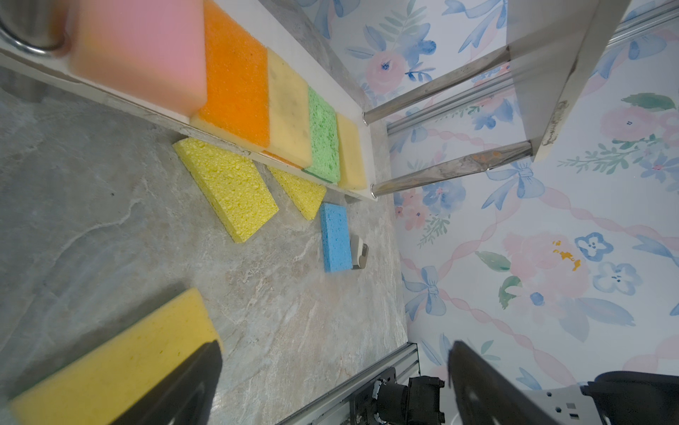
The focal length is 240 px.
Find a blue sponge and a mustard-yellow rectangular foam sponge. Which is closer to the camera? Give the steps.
Blue sponge: pixel (333, 213), depth ≈ 46.3 cm
Mustard-yellow rectangular foam sponge: pixel (227, 177), depth ≈ 28.0 cm
Depths: 28.0 < 46.3
Answer: mustard-yellow rectangular foam sponge
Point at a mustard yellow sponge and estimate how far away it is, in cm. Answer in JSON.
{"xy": [305, 192], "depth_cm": 39.6}
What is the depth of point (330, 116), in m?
0.369
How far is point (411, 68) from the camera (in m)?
0.708
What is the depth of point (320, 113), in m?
0.342
